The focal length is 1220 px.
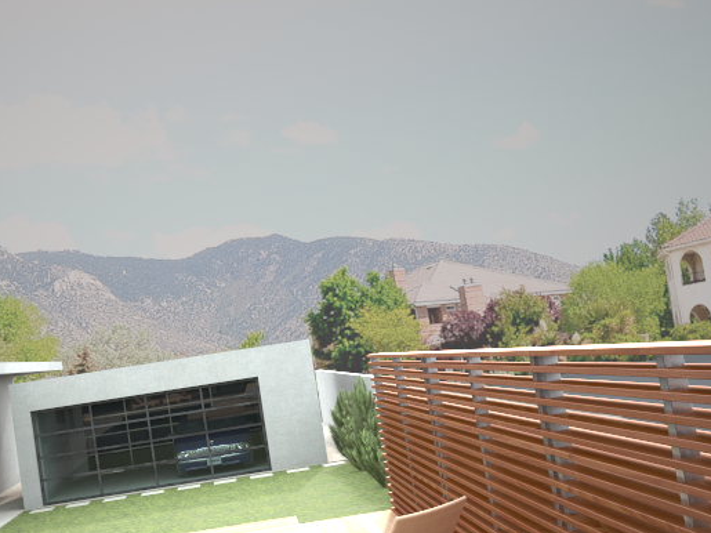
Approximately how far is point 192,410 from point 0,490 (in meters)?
7.76

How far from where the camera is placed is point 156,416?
89.0ft

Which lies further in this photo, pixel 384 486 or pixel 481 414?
pixel 384 486

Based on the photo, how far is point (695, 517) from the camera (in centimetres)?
454

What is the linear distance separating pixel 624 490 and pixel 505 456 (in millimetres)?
2613

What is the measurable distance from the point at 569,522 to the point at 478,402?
201 centimetres

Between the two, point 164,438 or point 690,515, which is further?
point 164,438

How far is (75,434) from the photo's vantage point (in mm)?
26918

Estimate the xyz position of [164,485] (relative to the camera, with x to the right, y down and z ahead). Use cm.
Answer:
(-425, 488, 2702)

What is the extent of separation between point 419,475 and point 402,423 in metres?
0.93

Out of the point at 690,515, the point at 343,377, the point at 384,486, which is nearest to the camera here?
the point at 690,515

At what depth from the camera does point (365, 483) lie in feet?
72.4

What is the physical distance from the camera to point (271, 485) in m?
24.3

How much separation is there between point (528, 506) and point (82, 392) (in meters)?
20.7

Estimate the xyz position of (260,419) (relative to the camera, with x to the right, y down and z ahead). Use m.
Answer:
(-2.15, 3.43, 27.39)

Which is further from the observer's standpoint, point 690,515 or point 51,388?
point 51,388

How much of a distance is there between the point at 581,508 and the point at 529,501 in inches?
42.4

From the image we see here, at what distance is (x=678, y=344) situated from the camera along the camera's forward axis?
456cm

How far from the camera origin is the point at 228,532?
1204 centimetres

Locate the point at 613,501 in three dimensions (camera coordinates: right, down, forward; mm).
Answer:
(1135, 1041, 5523)

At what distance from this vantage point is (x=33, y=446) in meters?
26.6

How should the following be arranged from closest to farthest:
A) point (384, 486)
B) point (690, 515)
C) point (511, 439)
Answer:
point (690, 515), point (511, 439), point (384, 486)

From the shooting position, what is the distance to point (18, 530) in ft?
74.2
